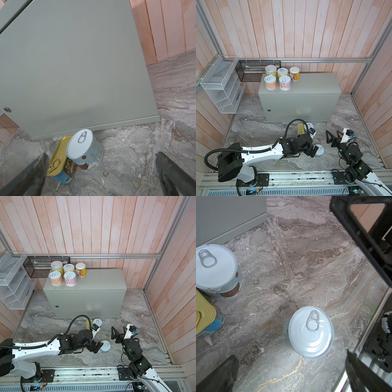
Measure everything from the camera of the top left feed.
<question>gripper to the pale blue can near (82,149): go left or go right?</question>
<answer>Left.</answer>
<question>Along the gripper's forward direction, how far do the fingertips have left to the pale blue can near (82,149)?</question>
<answer>11.0 centimetres.</answer>
